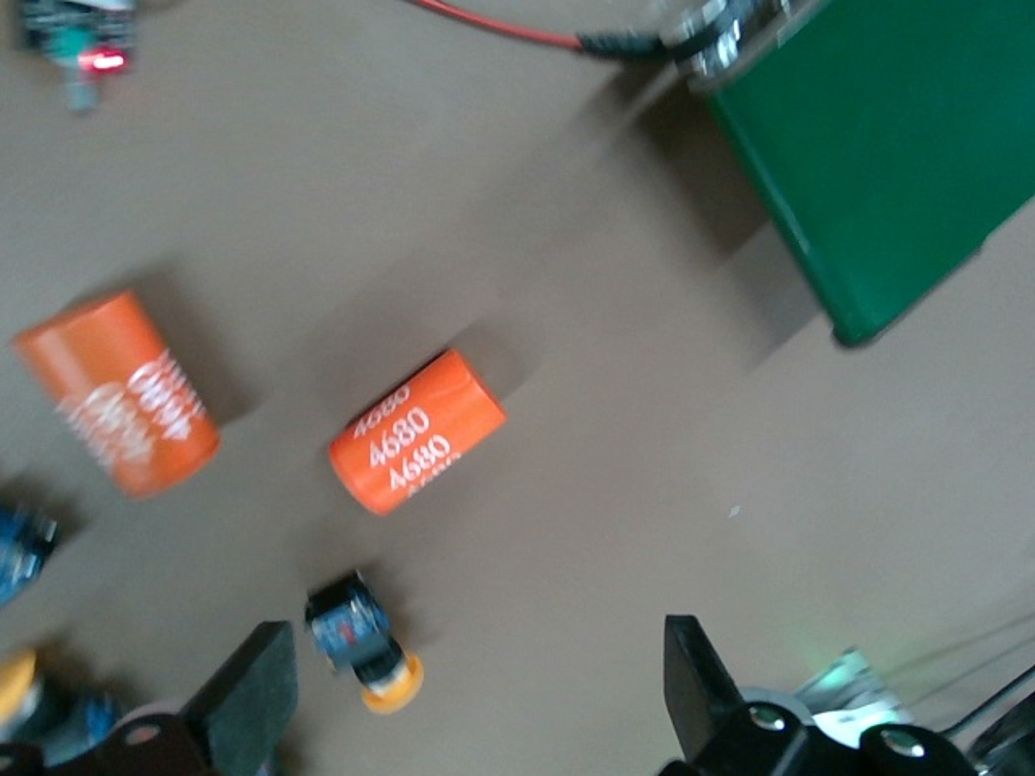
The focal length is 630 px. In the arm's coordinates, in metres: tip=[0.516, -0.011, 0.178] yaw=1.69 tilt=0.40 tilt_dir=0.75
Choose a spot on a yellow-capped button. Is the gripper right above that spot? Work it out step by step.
Yellow-capped button: at (367, 644)
Going straight down, the gripper lands at: (421, 405)
Error right in the image ≈ -0.042 m
Error up in the image ≈ -0.147 m
Image right, in the arm's axes = (cos(yaw), sin(yaw)) = (cos(1.69), sin(1.69)) = (-0.119, 0.993)
Image up, in the arm's axes = (-sin(yaw), cos(yaw)) = (-0.993, -0.119)
Move = error right × image right + error up × image up = -0.042 × (-0.119, 0.993) + (-0.147) × (-0.993, -0.119) = (0.151, -0.024) m
Target = tip + move = (0.516, -0.011) + (0.151, -0.024) = (0.667, -0.035) m
Length of the move = √(0.151² + (-0.024)²) = 0.153 m
Lined up (within 0.02 m)? 0.153 ≥ 0.02, so no
